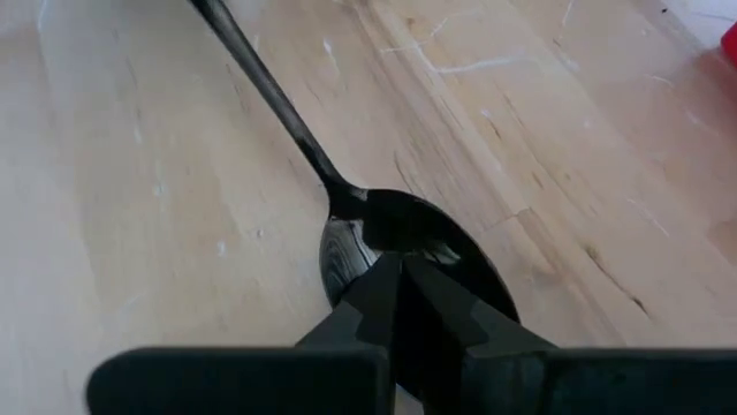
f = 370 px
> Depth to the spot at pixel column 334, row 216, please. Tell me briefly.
113 mm.
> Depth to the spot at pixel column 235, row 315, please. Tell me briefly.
105 mm.
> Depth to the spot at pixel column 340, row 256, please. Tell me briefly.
109 mm.
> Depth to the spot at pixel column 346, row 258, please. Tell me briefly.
109 mm.
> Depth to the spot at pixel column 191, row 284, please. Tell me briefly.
107 mm.
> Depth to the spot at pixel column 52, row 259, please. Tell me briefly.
109 mm.
